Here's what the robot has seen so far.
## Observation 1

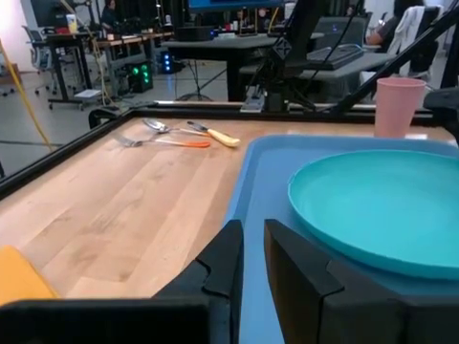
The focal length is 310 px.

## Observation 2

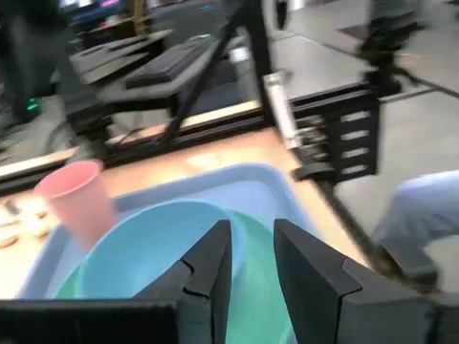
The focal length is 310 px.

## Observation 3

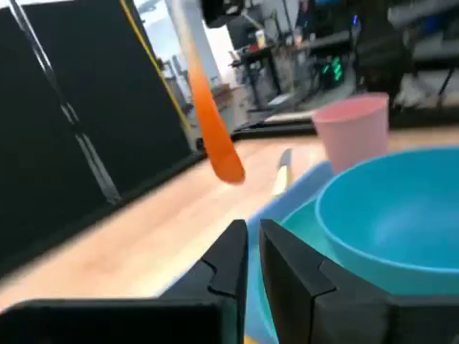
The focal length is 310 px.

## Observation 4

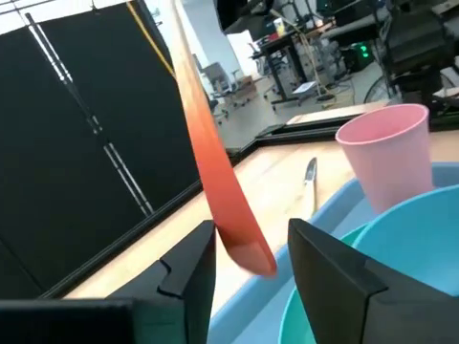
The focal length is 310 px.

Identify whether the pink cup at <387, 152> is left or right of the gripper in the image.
That's right.
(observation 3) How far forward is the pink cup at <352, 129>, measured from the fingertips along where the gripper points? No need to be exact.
0.22 m or so.
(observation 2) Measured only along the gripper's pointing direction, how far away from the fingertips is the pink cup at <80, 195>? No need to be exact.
0.26 m or so.
